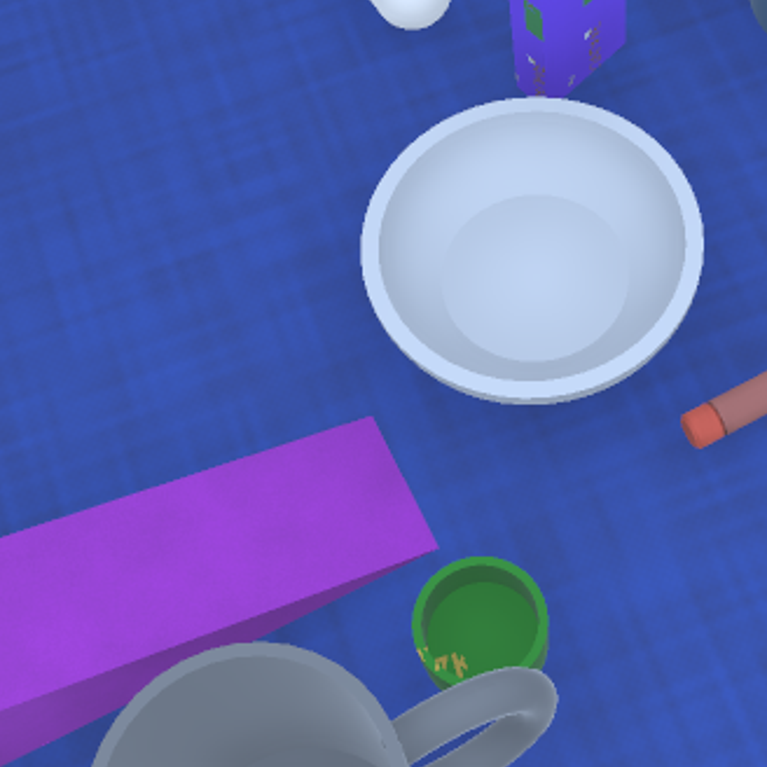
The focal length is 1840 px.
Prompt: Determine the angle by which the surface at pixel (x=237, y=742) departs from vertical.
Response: ~0 degrees.

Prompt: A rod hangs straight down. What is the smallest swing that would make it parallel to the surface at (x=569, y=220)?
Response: ~90 degrees.

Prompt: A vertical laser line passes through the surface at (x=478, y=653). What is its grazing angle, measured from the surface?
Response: ~90 degrees.

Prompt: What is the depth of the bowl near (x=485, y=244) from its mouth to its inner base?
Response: ~2.1 cm.

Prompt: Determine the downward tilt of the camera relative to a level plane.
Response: ~65 degrees.

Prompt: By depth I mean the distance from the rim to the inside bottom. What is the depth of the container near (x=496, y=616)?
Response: ~1.3 cm.

